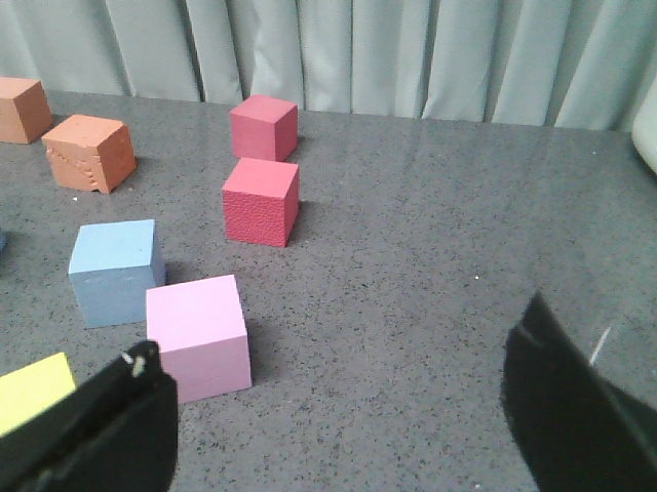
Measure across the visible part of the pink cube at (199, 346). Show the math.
Real size ≈ 8.2 cm
Edges: (186, 282), (209, 396)
Size in pixels = √((209 − 186)² + (396 − 282)²) = 116 px
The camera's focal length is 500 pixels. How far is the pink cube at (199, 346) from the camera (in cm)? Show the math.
Depth = focal length × real size / size in pixels = 500 × 8.2 / 116 = 35.3 cm
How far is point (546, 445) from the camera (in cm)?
9.6
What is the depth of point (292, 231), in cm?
51.8
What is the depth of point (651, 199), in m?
0.593
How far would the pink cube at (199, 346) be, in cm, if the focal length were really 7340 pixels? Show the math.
Depth = focal length × real size / size in pixels = 7340 × 8.2 / 116 = 518.9 cm
